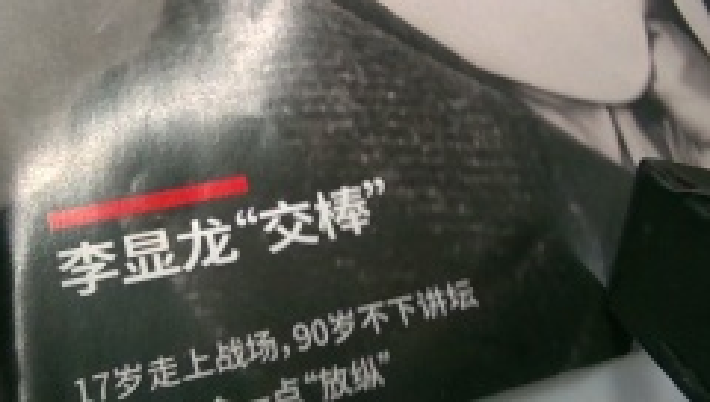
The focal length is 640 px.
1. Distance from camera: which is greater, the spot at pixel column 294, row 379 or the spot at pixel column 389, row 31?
spot at pixel column 389, row 31
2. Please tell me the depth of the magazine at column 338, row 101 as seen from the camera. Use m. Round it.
0.10
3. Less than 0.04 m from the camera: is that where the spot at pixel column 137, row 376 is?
No.
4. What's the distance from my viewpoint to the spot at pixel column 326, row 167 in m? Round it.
0.10
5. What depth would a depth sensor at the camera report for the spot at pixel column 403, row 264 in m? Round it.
0.10
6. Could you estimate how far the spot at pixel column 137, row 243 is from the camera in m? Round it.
0.09
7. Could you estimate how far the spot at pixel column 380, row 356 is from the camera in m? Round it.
0.09
